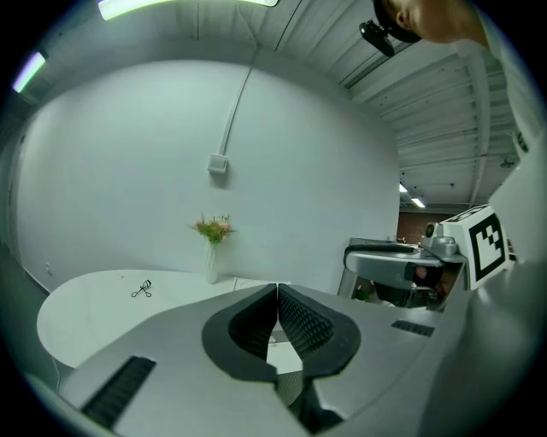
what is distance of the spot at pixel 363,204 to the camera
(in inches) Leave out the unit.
39.0
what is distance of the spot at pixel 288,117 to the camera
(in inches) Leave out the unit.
28.2
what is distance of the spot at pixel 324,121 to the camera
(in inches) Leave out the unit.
31.9
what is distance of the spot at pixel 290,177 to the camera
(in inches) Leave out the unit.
29.3
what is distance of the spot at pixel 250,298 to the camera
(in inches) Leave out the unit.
3.1
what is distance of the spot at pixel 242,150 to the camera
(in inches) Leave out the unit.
25.3
